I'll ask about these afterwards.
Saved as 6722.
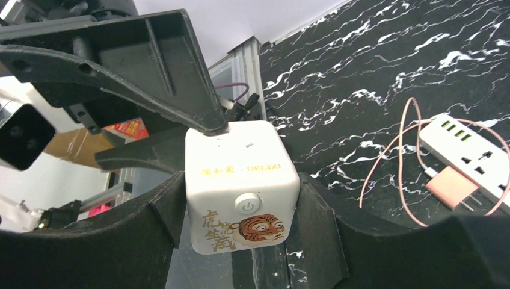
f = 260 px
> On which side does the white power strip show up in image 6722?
Right
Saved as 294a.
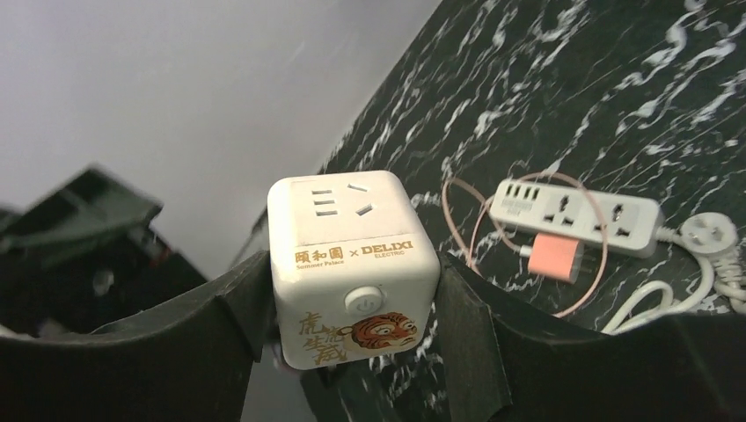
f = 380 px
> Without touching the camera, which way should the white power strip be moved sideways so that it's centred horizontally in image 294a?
Left
